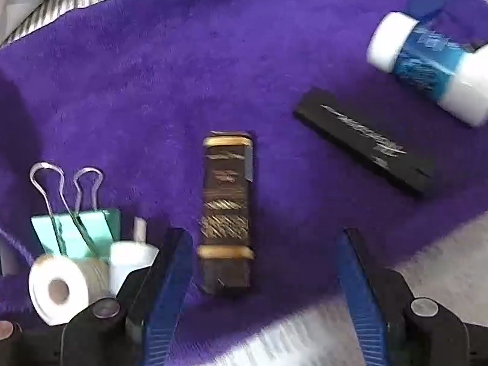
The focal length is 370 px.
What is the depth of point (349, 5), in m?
0.245
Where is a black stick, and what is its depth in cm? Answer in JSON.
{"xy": [367, 141], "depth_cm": 17.5}
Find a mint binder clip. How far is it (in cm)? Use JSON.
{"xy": [78, 225], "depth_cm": 14.9}
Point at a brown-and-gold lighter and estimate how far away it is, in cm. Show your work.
Position in the image: (227, 213)
Endpoints: (201, 213), (252, 213)
Size in pixels = 252 - 201 = 51 px
Real size ~ 2.2 cm
Depth = focal length * real size / size in pixels = 370 * 2.2 / 51 = 16.0 cm
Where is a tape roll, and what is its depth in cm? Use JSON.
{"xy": [66, 285], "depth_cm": 12.4}
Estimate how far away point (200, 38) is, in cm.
23.3
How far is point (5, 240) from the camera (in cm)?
14.1
